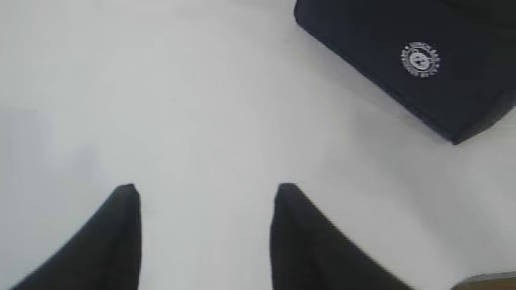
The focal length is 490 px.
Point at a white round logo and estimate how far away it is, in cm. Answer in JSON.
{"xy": [420, 58], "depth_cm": 38.6}
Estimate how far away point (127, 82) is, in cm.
45.5
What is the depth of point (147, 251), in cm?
35.4
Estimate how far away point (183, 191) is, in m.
0.382
